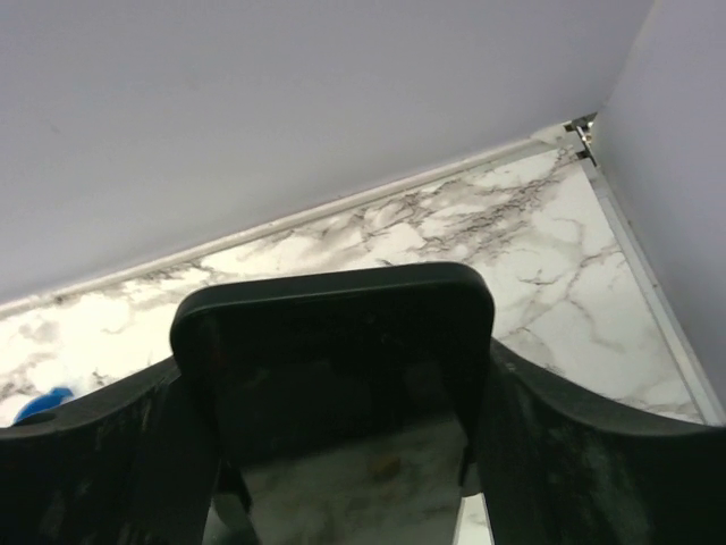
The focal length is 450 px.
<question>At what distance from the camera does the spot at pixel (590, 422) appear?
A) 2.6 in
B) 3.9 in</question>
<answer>A) 2.6 in</answer>
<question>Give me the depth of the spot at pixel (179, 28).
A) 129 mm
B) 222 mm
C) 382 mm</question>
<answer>B) 222 mm</answer>
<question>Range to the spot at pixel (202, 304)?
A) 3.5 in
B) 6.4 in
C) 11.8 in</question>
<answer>A) 3.5 in</answer>
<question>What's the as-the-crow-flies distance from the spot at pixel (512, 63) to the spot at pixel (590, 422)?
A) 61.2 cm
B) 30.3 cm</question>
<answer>B) 30.3 cm</answer>
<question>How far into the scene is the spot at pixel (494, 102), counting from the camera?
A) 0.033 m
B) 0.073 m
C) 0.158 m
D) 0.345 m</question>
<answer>D) 0.345 m</answer>
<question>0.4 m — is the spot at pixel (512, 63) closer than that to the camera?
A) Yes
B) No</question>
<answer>A) Yes</answer>
